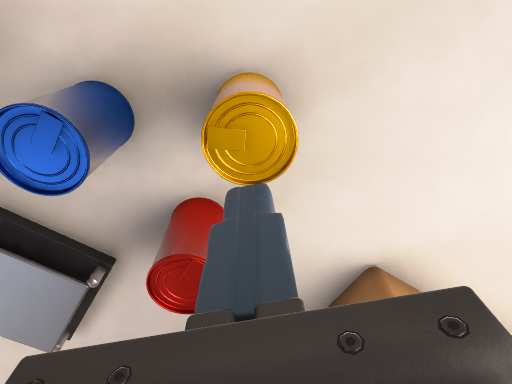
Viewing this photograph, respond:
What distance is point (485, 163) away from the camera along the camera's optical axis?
31.6 cm

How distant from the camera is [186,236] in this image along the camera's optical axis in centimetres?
26.5

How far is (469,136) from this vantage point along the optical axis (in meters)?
0.302

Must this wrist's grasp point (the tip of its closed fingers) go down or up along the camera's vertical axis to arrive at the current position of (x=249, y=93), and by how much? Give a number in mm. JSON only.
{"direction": "up", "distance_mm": 67}

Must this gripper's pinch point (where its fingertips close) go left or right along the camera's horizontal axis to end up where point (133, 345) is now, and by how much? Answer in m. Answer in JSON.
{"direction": "left", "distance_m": 0.024}

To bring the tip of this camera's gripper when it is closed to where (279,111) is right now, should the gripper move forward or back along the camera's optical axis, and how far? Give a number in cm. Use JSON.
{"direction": "forward", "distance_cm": 4.3}

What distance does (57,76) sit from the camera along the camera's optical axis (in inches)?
10.61

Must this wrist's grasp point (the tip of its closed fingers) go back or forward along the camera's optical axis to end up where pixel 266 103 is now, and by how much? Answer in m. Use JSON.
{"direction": "forward", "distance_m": 0.041}

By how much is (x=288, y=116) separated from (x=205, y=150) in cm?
5.6

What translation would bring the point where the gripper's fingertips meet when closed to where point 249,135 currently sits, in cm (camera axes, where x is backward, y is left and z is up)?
(-5.0, 0.3, 4.5)

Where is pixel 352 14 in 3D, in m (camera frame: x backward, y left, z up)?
(-0.254, -0.077, 0.141)

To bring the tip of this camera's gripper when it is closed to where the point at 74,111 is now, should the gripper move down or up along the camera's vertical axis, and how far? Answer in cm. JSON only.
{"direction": "up", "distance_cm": 6.1}

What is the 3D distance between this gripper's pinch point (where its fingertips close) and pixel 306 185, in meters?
0.177

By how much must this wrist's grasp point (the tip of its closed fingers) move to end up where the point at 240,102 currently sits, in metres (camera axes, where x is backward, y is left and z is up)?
(-0.040, 0.008, 0.063)

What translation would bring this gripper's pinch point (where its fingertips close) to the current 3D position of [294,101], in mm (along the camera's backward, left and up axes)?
(-130, -36, 89)

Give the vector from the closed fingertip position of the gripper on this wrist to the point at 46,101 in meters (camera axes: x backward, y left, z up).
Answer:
(-0.047, 0.129, 0.066)

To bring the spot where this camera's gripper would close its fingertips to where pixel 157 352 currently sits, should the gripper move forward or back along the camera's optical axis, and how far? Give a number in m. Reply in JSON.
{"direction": "back", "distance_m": 0.090}

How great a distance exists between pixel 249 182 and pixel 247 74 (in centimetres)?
10.3

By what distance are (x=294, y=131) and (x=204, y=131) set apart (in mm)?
56

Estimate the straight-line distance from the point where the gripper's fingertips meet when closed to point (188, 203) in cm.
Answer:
17.6
